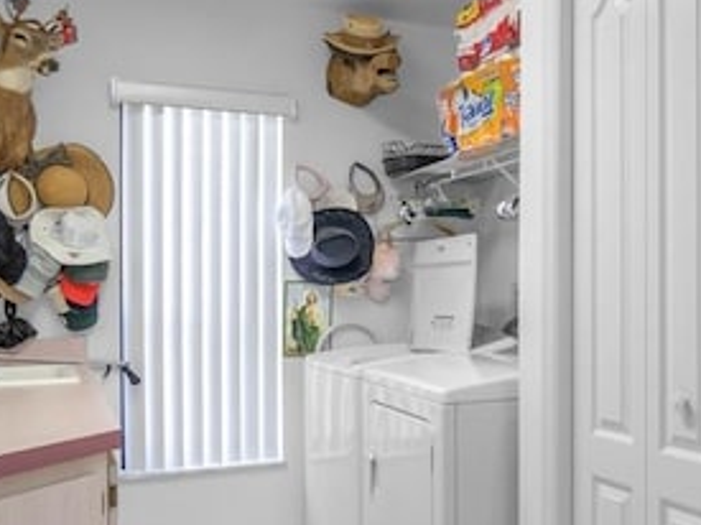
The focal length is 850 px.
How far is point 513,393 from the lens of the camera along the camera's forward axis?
248 centimetres

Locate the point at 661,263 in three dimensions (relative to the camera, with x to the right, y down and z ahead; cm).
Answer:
(72, 0, 189)

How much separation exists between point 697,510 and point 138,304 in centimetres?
269

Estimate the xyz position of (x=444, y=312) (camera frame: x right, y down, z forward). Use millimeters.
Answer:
(404, 211, 3564)

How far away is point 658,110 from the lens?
1913mm

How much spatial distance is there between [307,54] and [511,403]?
220 centimetres

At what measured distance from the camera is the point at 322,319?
4.03 metres

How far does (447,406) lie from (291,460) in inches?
69.6

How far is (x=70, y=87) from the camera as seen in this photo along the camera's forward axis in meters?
3.79

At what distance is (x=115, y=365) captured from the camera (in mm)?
3794

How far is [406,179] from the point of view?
4063 mm

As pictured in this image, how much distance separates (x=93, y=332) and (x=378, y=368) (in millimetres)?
1400

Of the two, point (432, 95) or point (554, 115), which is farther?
point (432, 95)

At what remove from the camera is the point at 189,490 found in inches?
153

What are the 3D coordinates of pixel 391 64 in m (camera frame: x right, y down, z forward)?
(0.20, -0.91, 3.99)

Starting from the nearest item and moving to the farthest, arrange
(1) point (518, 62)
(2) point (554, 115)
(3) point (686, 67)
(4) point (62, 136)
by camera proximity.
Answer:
(3) point (686, 67) → (2) point (554, 115) → (1) point (518, 62) → (4) point (62, 136)

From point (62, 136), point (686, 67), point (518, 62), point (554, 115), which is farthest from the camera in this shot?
point (62, 136)

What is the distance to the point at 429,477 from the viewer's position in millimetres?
2466

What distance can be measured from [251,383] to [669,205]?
2.53 m

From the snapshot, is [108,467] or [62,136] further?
[62,136]

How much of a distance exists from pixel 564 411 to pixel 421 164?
72.4 inches

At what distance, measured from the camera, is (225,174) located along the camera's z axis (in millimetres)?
3988
